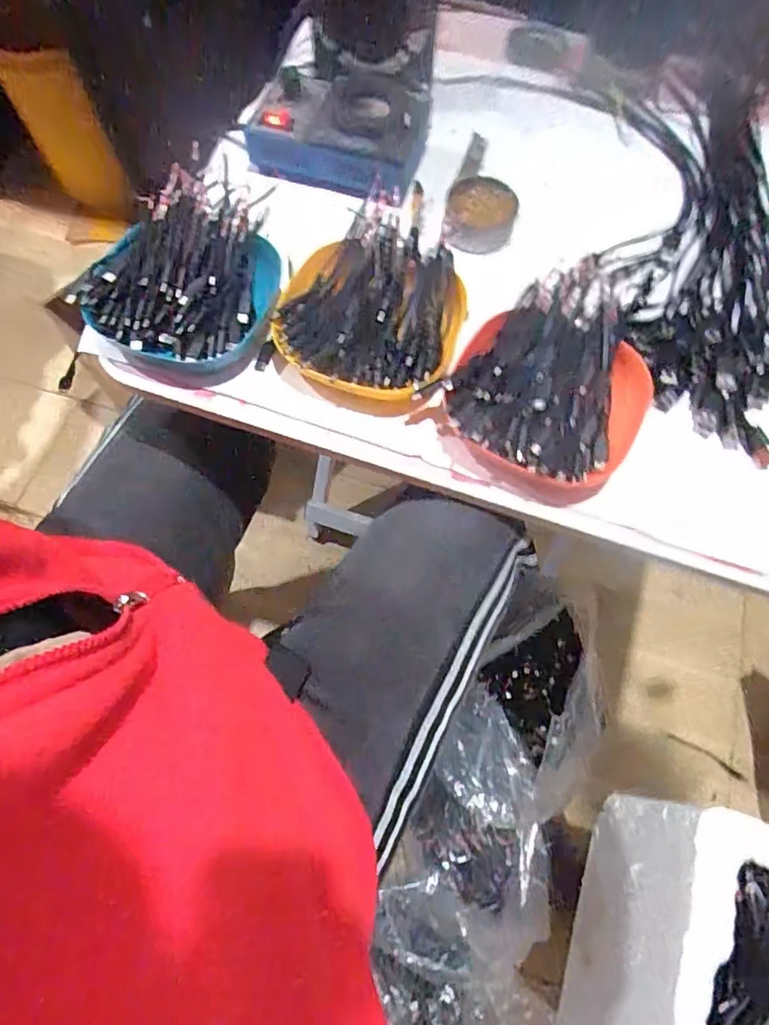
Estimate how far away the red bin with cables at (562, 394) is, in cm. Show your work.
Opposite edges: (495, 315), (589, 498)
True size ~ 15.2 cm
Apparent size = sqrt((589 - 495)**2 + (498 - 315)**2) = 206 px
Focal length ~ 570 px
Distance from the camera = focal length * true size / apparent size = 570 * 15.2 / 206 = 42.1 cm
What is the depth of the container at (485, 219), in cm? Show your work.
Opposite edges: (480, 175), (480, 254)
True size ~ 6.9 cm
Apparent size = 254 - 175 = 79 px
Distance from the camera = focal length * true size / apparent size = 570 * 6.9 / 79 = 49.8 cm
